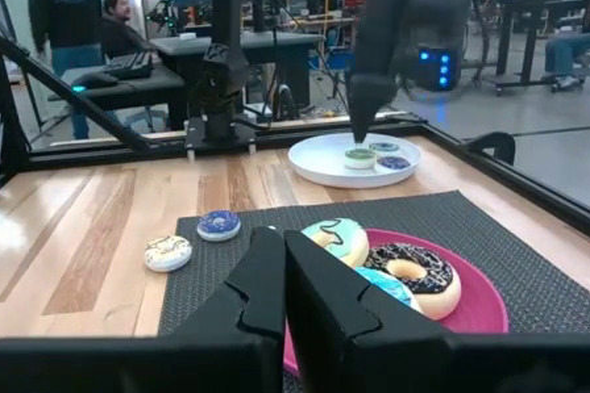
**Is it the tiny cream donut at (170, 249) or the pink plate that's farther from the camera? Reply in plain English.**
The tiny cream donut is the more distant one.

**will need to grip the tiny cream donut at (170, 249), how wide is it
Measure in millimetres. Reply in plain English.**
I'd put it at 46 millimetres.

